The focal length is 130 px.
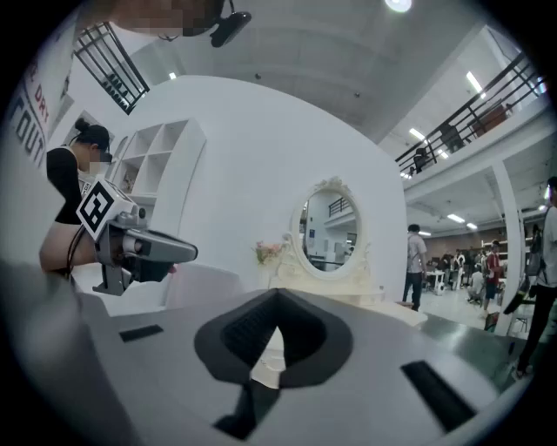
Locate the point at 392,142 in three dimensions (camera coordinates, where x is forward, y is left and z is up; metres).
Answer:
(3.095, -3.650, 2.677)

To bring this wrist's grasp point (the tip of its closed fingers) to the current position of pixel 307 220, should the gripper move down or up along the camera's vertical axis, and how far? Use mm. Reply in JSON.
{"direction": "up", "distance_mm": 77}

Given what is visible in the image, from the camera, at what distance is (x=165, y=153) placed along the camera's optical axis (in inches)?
24.94

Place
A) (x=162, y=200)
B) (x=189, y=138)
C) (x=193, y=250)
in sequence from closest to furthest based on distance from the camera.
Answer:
1. (x=193, y=250)
2. (x=162, y=200)
3. (x=189, y=138)

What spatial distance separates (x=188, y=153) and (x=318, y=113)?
1.23 metres

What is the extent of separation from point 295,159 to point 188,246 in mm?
955

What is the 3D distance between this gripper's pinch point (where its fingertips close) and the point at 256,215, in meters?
0.77

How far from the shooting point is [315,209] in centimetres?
90.1

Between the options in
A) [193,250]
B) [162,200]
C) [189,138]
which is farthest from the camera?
[189,138]

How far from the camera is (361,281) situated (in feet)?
2.58

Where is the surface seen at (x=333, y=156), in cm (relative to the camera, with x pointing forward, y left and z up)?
(96.0, -43.7, 55.5)

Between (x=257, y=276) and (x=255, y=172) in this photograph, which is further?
(x=255, y=172)

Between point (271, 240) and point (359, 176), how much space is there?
0.87 metres

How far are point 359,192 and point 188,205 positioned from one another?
4.223ft

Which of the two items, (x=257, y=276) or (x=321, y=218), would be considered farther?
(x=321, y=218)

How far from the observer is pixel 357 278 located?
0.79m

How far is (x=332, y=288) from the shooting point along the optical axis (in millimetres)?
775

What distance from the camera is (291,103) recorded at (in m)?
1.05

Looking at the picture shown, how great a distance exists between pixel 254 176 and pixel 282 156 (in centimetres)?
26.7

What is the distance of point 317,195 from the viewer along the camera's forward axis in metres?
0.90

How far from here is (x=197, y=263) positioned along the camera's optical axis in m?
0.77

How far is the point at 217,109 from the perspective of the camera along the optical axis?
3.242 ft

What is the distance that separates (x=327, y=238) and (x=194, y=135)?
126.4 cm

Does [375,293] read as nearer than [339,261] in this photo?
Yes

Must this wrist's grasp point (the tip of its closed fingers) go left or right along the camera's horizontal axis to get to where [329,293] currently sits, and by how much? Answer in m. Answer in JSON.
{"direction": "right", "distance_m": 0.288}

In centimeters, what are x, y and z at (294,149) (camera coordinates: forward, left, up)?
(94.6, -11.3, 58.9)

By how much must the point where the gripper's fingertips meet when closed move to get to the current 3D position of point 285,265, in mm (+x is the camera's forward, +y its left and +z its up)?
(674, -42, -196)
